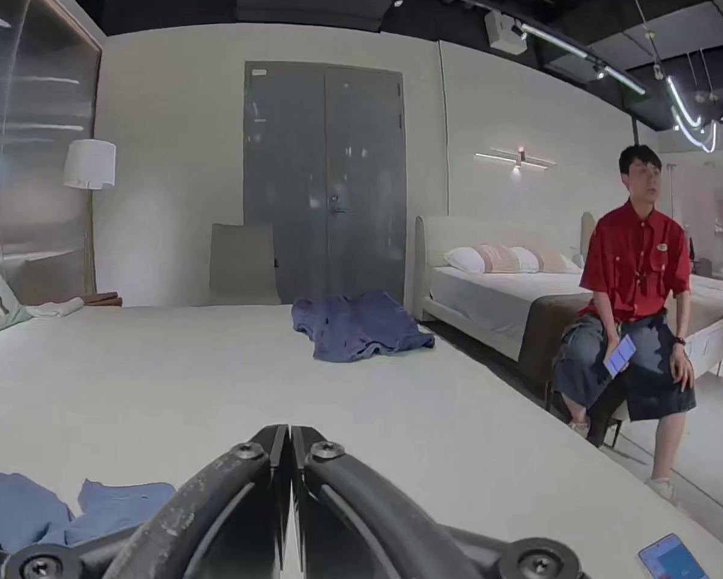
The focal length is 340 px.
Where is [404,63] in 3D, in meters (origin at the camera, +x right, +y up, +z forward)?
(0.503, 2.144, 2.855)

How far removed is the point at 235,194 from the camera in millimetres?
2618

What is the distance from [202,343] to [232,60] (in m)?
2.750

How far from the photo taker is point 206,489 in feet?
0.209

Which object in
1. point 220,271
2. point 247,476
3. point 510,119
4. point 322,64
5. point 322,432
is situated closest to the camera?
point 247,476

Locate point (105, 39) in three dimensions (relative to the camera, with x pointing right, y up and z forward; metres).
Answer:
(-2.207, 2.365, 1.970)

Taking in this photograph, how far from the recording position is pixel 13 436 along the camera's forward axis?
0.969 feet

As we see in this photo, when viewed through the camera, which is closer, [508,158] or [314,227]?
[314,227]

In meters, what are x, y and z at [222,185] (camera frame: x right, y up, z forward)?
(-1.113, 0.863, 2.572)

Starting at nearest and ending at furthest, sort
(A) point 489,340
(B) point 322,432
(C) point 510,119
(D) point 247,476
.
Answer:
(D) point 247,476, (B) point 322,432, (A) point 489,340, (C) point 510,119

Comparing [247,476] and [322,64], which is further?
[322,64]

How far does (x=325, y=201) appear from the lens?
286.4 centimetres

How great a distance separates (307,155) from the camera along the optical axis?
274.9cm

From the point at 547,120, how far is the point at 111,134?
14.750 ft

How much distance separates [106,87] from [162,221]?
4.658 ft

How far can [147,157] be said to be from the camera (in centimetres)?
232.9

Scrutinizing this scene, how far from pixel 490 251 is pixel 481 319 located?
0.848 m

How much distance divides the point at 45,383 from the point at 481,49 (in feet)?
14.042

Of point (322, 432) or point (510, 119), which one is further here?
point (510, 119)

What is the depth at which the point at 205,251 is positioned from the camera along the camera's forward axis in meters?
2.604

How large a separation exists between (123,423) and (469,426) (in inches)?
21.62

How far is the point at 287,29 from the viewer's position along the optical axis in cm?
249.0

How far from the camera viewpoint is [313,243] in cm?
289.2
